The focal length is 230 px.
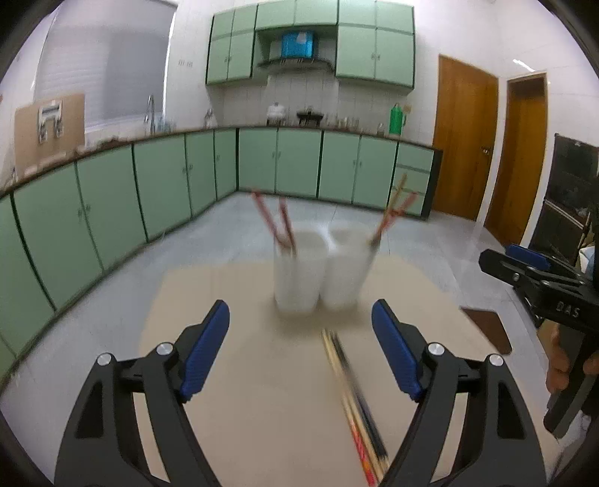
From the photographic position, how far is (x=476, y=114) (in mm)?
1773

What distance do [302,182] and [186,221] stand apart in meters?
1.193

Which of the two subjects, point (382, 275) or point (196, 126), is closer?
point (382, 275)

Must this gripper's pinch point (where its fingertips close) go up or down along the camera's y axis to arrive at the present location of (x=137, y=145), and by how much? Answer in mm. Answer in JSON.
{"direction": "up", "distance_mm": 658}

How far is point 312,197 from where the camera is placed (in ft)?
7.664

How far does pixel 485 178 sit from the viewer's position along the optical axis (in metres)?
2.096

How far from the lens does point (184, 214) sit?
167.7cm

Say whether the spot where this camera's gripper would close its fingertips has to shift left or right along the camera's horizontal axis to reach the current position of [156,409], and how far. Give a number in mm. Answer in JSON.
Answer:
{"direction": "left", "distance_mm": 41}

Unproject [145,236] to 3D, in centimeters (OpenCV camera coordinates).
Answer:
(-107.1, -6.4, 131.7)

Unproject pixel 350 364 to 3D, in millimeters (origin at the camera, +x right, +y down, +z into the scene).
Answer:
(65, 156, 270)

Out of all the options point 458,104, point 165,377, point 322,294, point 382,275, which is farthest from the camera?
point 458,104

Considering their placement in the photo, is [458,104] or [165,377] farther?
[458,104]

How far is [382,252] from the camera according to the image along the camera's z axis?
1.531 m

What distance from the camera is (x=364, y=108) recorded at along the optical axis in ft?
7.174

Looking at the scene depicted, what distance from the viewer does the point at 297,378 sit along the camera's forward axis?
0.250 metres

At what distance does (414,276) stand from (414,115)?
2453 mm

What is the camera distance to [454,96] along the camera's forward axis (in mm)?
1776

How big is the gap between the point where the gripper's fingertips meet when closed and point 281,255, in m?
0.158

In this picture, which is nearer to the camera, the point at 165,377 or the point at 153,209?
the point at 165,377

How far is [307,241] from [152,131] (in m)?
1.993

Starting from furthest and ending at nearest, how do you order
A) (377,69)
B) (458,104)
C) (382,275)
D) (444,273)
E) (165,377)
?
1. (458,104)
2. (377,69)
3. (444,273)
4. (382,275)
5. (165,377)

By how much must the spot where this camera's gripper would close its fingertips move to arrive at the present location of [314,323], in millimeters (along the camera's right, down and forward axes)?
(21, 82, 204)

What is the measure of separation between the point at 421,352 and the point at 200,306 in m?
0.347

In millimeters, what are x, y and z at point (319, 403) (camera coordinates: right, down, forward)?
(22, 182, 220)

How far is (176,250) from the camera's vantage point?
137.5 centimetres

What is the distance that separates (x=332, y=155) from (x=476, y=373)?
2216 millimetres

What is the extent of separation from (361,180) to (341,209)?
1.134 feet
